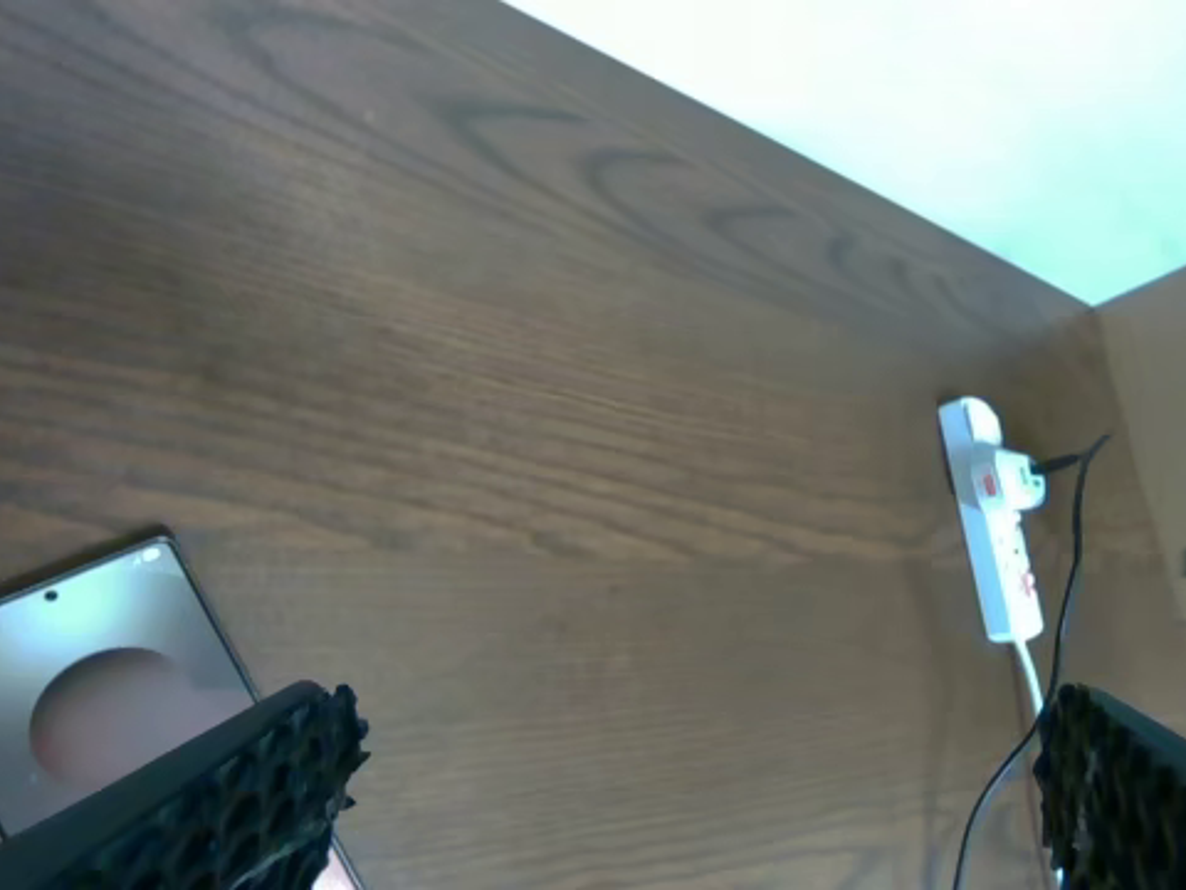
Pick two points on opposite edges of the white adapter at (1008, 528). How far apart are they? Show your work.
Actual span ≈ 20.2 cm
Opposite edges: (979, 402), (1033, 636)
Apparent span = √((1033 − 979)² + (636 − 402)²) = 240 px
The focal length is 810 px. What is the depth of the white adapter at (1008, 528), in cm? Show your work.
Distance = focal length × actual span ÷ apparent span = 810 × 20.2 ÷ 240 = 68.2 cm
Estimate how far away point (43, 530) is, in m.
0.274
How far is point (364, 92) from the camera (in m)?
0.414
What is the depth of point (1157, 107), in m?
0.695
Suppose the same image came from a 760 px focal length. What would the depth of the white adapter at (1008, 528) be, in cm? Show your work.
Distance = focal length × actual span ÷ apparent span = 760 × 20.2 ÷ 240 = 64.0 cm
